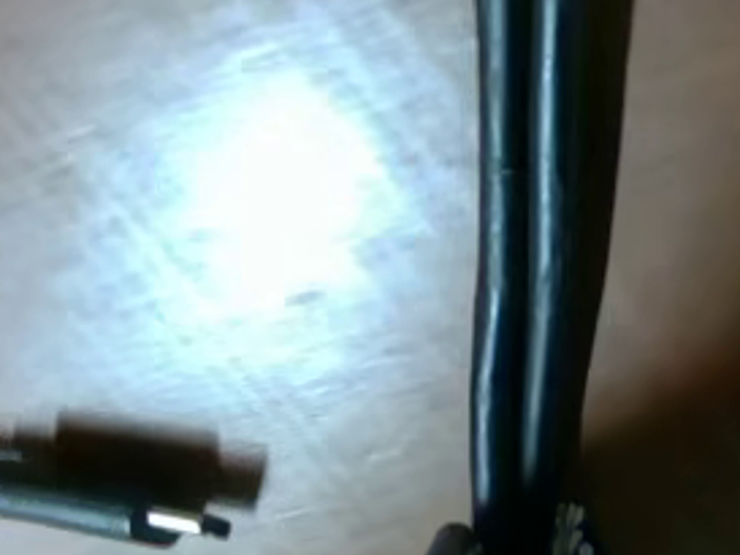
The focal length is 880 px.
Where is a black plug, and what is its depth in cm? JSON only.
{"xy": [112, 480], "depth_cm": 10.9}
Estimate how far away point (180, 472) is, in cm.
10.6
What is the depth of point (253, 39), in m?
0.08
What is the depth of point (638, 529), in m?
0.09
